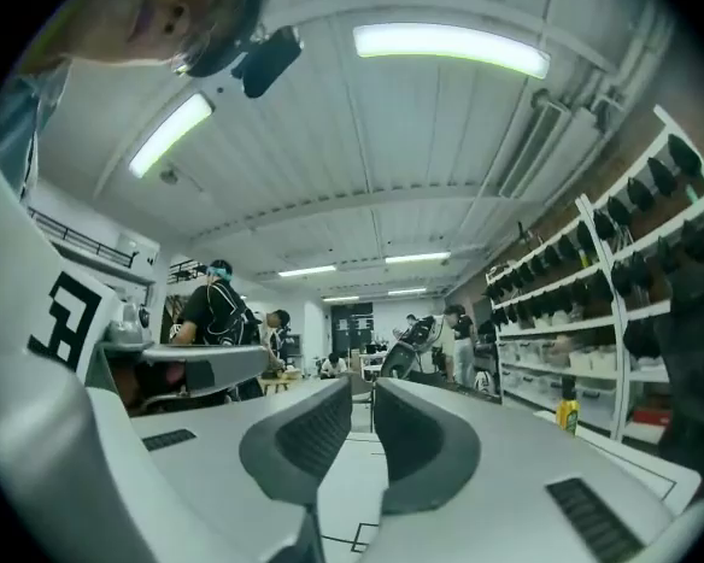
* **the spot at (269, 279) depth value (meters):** 4.40
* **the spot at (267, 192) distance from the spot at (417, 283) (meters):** 4.01
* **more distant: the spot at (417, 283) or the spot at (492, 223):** spot at (417, 283)
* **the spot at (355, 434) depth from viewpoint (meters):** 0.54
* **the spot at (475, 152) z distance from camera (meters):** 1.54
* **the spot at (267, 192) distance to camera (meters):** 2.15
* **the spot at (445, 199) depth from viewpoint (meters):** 2.03
